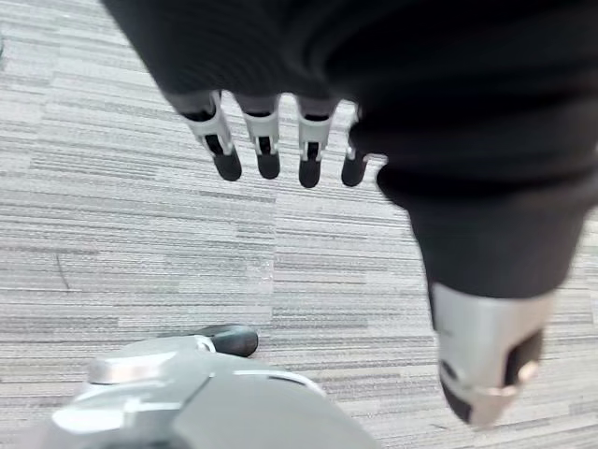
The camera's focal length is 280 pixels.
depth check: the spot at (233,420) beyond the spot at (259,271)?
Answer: no
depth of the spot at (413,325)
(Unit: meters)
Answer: 0.643
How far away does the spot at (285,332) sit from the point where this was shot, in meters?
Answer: 0.576
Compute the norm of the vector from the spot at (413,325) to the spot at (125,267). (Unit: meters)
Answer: 0.610
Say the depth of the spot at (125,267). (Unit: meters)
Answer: 0.532
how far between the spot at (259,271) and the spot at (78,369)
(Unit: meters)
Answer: 0.350
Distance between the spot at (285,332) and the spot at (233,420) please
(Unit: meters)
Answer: 0.362
